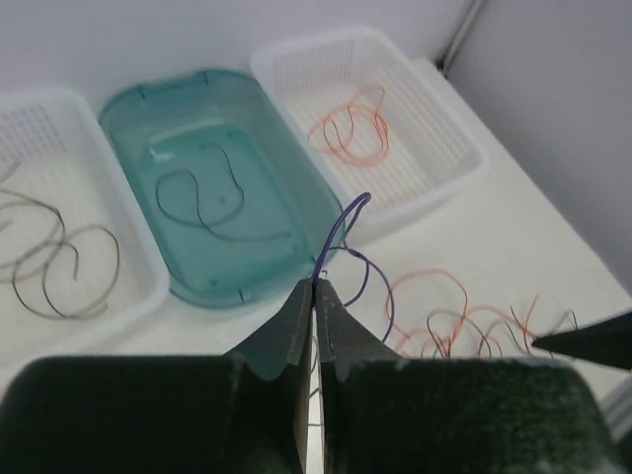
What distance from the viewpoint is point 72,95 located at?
1.684 feet

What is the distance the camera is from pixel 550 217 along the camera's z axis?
0.691m

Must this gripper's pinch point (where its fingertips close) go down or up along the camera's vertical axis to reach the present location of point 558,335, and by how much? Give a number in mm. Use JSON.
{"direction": "down", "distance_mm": 59}

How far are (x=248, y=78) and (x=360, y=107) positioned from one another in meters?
0.222

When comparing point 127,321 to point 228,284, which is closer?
point 127,321

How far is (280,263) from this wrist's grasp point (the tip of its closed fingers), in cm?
41.7

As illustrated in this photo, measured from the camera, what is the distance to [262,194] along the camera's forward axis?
1.991ft

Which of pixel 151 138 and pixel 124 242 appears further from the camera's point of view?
pixel 151 138

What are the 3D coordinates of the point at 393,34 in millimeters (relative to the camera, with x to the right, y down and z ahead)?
(145, -401, 738)

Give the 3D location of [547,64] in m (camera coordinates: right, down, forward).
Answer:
(0.414, -0.322, 0.691)

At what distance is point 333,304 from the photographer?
115 mm

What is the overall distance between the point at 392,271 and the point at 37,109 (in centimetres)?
53.6

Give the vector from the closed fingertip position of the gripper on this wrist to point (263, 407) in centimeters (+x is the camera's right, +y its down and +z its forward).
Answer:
(-0.5, 0.3, -10.3)

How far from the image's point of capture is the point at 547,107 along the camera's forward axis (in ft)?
2.353

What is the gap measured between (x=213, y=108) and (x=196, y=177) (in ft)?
0.406

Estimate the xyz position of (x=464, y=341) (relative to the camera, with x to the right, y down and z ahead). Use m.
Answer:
(0.212, 0.141, 0.556)

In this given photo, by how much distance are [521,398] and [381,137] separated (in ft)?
2.308

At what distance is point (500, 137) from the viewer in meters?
0.827

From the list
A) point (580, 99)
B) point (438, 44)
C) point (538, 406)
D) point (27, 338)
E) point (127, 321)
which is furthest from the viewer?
point (438, 44)

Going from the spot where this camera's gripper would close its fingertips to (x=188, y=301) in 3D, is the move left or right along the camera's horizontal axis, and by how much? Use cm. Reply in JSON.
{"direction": "left", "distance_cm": 14.5}

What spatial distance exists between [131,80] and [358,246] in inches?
16.19

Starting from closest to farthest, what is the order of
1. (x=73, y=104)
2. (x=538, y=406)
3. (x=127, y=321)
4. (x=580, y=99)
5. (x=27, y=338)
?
(x=538, y=406), (x=127, y=321), (x=27, y=338), (x=73, y=104), (x=580, y=99)

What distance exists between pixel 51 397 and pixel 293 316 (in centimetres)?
7.4

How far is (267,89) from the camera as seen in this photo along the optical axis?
58.1cm

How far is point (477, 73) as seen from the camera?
822 mm

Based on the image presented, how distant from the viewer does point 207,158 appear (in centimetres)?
61.9

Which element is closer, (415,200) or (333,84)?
(415,200)
